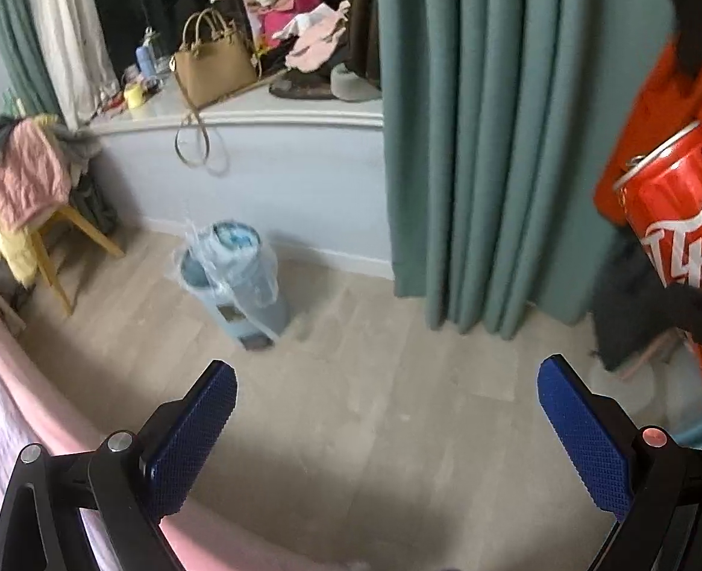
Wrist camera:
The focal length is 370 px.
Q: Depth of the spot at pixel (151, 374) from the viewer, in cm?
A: About 111 centimeters from the camera.
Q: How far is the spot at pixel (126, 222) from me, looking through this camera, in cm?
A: Maybe 170 centimeters.
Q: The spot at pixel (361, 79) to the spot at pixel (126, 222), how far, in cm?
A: Estimated: 156 centimeters.
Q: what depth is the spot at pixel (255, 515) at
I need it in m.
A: It's 0.80 meters away.
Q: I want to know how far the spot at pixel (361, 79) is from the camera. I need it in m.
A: It's about 0.75 meters away.
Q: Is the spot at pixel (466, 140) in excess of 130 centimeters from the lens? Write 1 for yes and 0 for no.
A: 0
